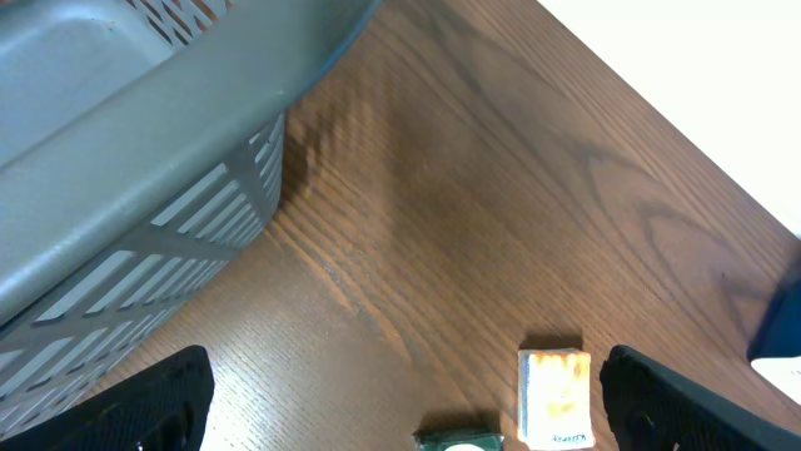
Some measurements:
- remaining gripper advance to the grey slatted plastic basket at (143, 123)?
- 1.0 cm
- how much do i slide the jaws over and up or down so they're lined up on the grey slatted plastic basket at (143, 123)
- Left 5.1 cm and up 5.5 cm
